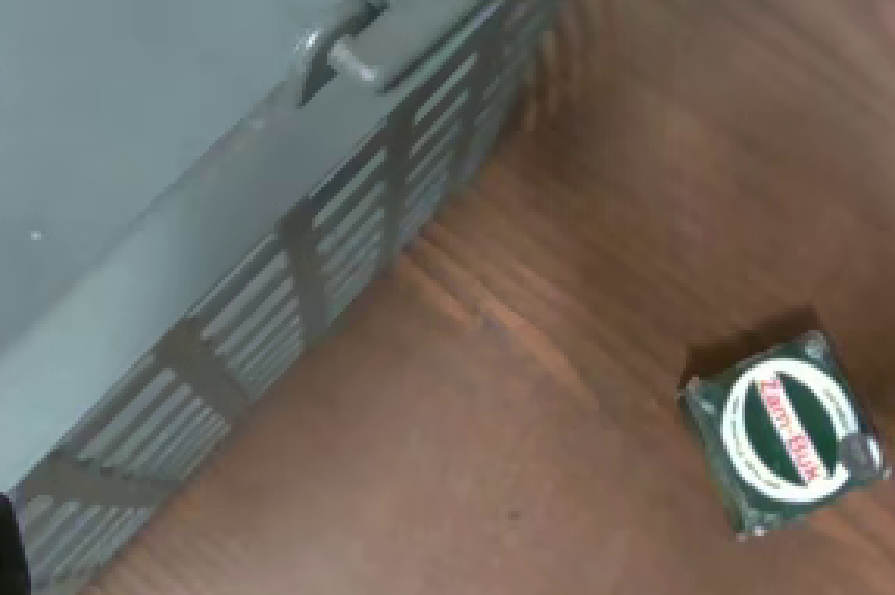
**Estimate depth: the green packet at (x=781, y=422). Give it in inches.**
Looks like 15.8 in.

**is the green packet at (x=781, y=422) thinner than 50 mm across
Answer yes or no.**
No.

